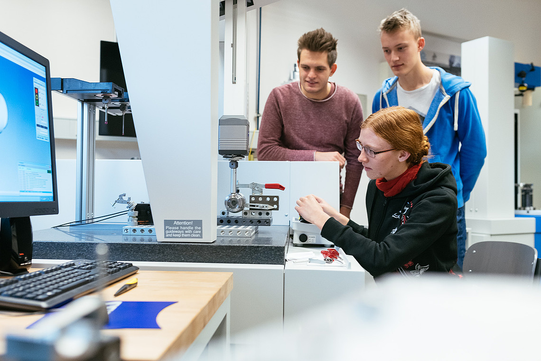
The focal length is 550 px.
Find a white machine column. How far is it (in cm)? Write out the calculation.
Position in the image: (499, 143)
Edge pixels: (488, 37), (499, 239)
Size in pixels = sqrt((499 - 488)^2 + (239 - 37)^2) = 202 px
Physical size: about 116.3 cm
Distance from the camera = focal length * physical size / size in pixels = 550 * 116.3 / 202 = 316.7 cm
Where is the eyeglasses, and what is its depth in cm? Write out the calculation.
Position in the image: (369, 150)
Edge pixels: (357, 146), (395, 150)
Size in pixels = sqrt((395 - 357)^2 + (150 - 146)^2) = 38 px
Physical size: about 11.4 cm
Distance from the camera = focal length * physical size / size in pixels = 550 * 11.4 / 38 = 165.0 cm
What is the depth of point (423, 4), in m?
4.20
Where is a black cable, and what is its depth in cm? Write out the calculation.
Position in the image: (95, 217)
Edge pixels: (51, 227), (128, 211)
Size in pixels = sqrt((128 - 51)^2 + (227 - 211)^2) = 79 px
Physical size: about 24.9 cm
Distance from the camera = focal length * physical size / size in pixels = 550 * 24.9 / 79 = 173.4 cm
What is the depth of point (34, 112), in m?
1.30
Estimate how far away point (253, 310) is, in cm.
140.9
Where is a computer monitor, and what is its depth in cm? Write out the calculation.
Position in the image: (119, 79)
Edge pixels: (108, 41), (118, 135)
Size in pixels = sqrt((118 - 108)^2 + (135 - 41)^2) = 95 px
Physical size: about 52.7 cm
Distance from the camera = focal length * physical size / size in pixels = 550 * 52.7 / 95 = 305.1 cm
